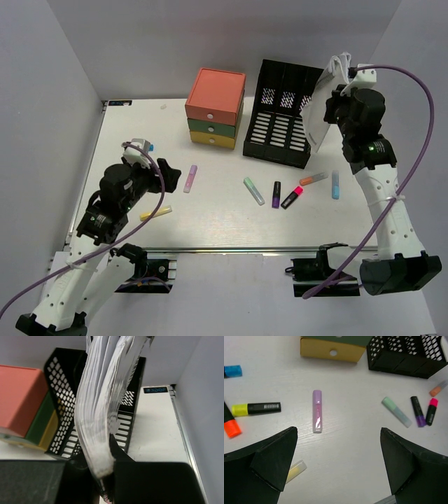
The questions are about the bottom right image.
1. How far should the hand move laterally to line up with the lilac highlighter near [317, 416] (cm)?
Left by 6.3 cm
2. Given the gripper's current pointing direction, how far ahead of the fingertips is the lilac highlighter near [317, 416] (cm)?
~16.0 cm
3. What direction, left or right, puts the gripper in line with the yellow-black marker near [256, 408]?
Left
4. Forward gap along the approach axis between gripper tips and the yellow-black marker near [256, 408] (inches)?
~5.9 in
